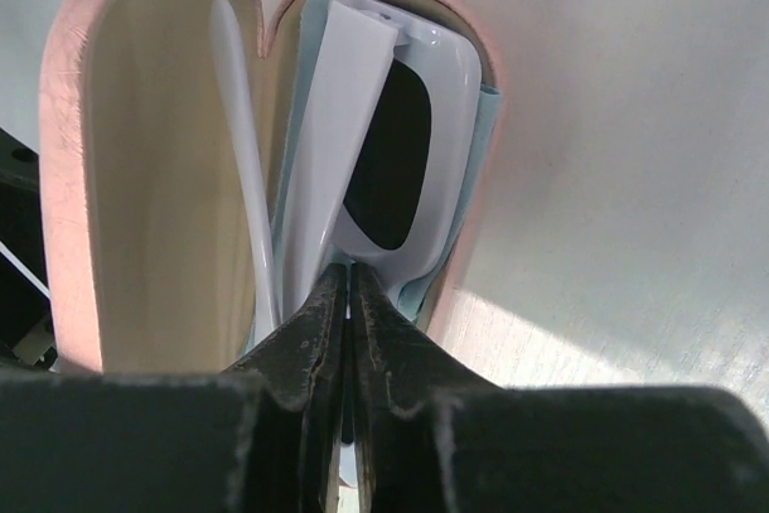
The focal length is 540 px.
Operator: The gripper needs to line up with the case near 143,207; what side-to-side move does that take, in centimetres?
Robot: 4.4 to the left
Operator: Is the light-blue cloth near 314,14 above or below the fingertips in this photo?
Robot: Above.
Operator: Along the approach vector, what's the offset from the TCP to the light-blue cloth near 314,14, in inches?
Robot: 1.4
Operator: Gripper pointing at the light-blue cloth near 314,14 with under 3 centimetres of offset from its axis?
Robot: No.
